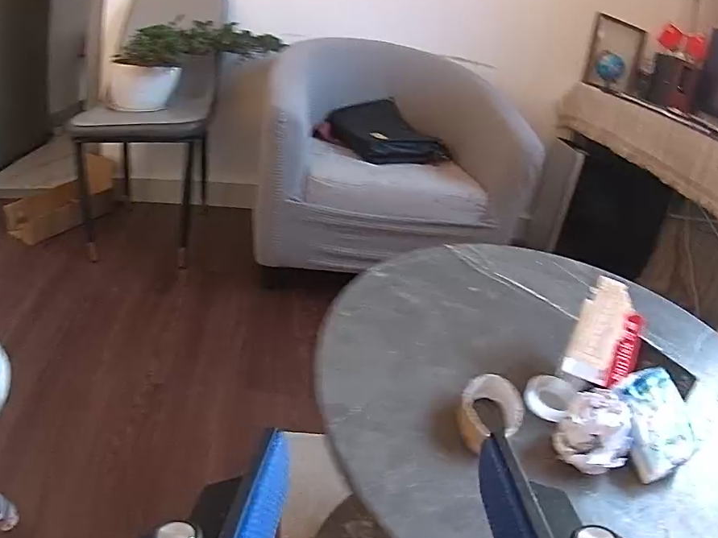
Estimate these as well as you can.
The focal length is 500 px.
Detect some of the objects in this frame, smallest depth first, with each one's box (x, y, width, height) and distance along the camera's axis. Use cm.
- crumpled paper ball: [552, 388, 81, 86], 29.1 cm
- blue white plastic packet: [615, 367, 84, 116], 30.0 cm
- red and white box: [560, 276, 83, 111], 33.0 cm
- beige tape roll: [457, 374, 67, 80], 34.1 cm
- white tape roll: [524, 375, 53, 48], 35.7 cm
- green potted plant: [110, 19, 174, 93], 114.6 cm
- gray chair: [253, 39, 291, 232], 117.4 cm
- black bag: [327, 99, 123, 65], 138.0 cm

